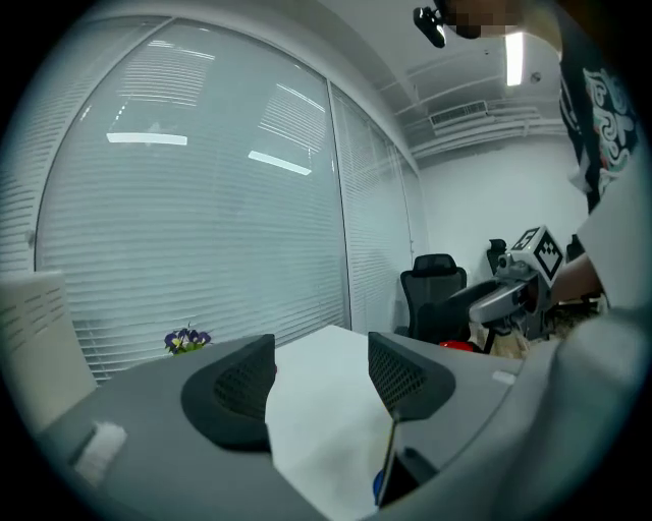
Prompt: In terms of depth, which comes first from the camera: the spot at pixel (397, 237) or the spot at pixel (255, 154)? Tell me briefly.
Response: The spot at pixel (255, 154), it seems.

Prompt: How far away does the spot at pixel (375, 373) sit from the point where this was shot? No need to be exact. Answer in a sentence.
Response: The camera is 3 in from the spot at pixel (375, 373).

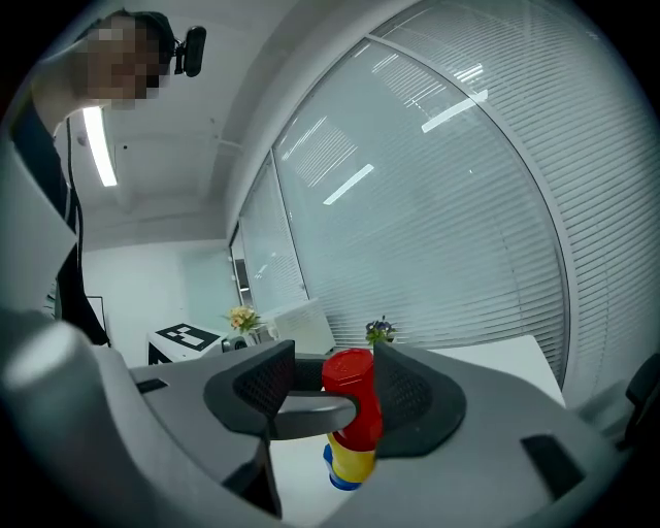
Prompt: In terms of depth, which comes first from the camera: the spot at pixel (269, 253) or the spot at pixel (249, 255)? Tell me briefly.
Response: The spot at pixel (269, 253), it seems.

Prompt: How far away does the spot at pixel (235, 209) sit from the point where this was shot? No need to be exact. Answer in a sentence.
Response: The camera is 74 in from the spot at pixel (235, 209).

